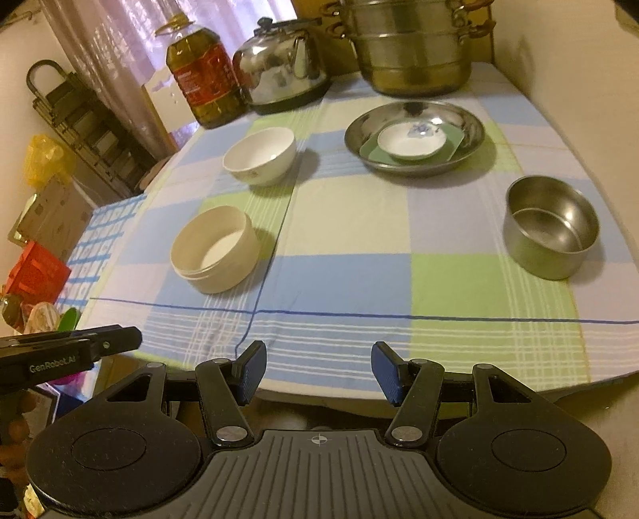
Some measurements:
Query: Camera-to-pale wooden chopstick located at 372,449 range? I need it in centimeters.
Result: no pale wooden chopstick in this image
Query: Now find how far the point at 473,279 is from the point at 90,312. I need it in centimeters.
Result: 61.3
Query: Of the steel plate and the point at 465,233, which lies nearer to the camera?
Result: point at 465,233
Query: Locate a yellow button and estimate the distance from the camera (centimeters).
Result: not in the image
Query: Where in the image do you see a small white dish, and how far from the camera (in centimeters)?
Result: 411,139, 42.8 cm
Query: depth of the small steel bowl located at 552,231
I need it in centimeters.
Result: 27.1
